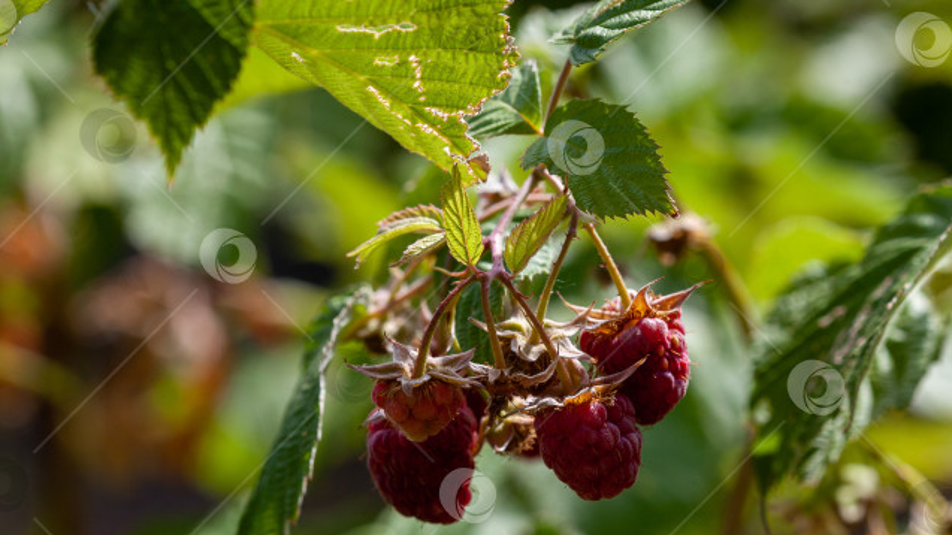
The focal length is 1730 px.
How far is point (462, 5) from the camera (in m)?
0.268
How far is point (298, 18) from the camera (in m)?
0.272
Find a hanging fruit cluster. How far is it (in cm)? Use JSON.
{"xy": [522, 360], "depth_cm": 27.0}
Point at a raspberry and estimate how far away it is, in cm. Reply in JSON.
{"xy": [656, 356], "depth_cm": 27.1}
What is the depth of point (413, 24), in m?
0.269
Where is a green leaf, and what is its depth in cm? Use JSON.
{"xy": [286, 469], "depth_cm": 28.4}
